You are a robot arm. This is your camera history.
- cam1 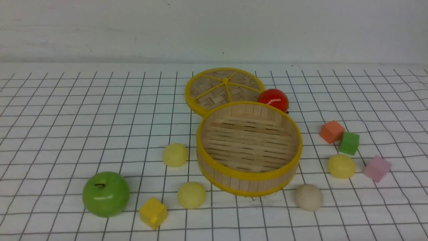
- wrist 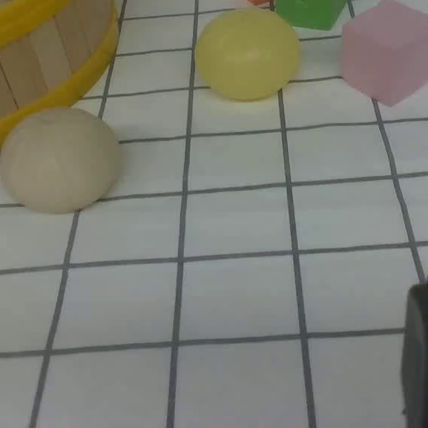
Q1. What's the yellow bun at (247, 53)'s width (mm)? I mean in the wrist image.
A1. 55 millimetres

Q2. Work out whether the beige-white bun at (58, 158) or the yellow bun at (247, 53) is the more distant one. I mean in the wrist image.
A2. the yellow bun

